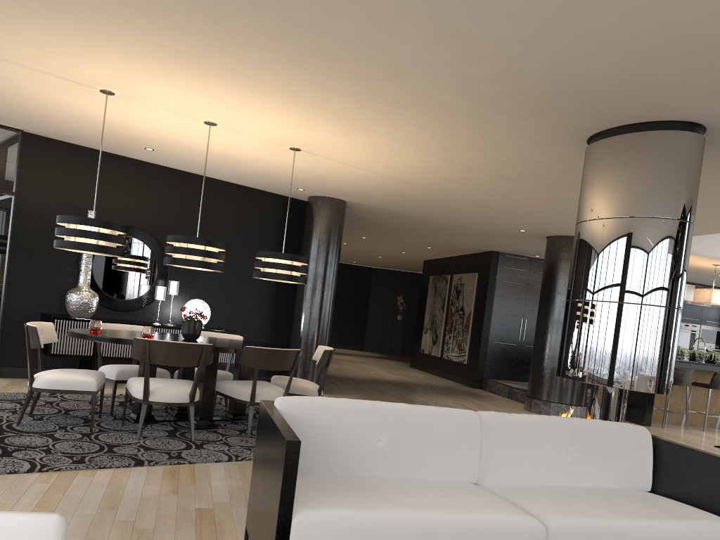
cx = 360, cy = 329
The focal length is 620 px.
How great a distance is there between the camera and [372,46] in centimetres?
360

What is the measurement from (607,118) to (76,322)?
558 cm

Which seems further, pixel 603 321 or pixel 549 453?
pixel 603 321

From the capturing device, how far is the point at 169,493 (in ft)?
12.0

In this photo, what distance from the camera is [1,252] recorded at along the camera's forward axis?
680cm

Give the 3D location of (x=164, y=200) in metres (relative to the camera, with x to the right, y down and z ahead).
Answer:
(-2.47, -1.63, 7.83)

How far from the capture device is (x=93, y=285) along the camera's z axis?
7385 millimetres

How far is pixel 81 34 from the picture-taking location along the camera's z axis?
3933mm

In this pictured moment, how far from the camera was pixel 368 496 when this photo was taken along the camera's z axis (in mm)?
2331

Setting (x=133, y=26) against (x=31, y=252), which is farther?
(x=31, y=252)

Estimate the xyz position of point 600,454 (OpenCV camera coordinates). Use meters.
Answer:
(1.18, 0.61, 3.04)

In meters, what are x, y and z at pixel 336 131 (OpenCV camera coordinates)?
(-0.20, -1.72, 5.38)

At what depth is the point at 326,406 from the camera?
2709 millimetres

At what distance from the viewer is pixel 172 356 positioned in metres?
4.80

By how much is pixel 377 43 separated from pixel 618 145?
1959mm

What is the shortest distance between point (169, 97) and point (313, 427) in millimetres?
3541

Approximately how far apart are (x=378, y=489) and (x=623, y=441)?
1.39 meters

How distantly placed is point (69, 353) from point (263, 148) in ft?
10.0

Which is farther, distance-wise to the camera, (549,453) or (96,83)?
(96,83)

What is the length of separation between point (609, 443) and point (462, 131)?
9.49 feet

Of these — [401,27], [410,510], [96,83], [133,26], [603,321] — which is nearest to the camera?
[410,510]

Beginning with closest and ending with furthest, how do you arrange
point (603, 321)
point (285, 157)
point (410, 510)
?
1. point (410, 510)
2. point (603, 321)
3. point (285, 157)

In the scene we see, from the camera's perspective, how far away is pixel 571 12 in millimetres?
2956
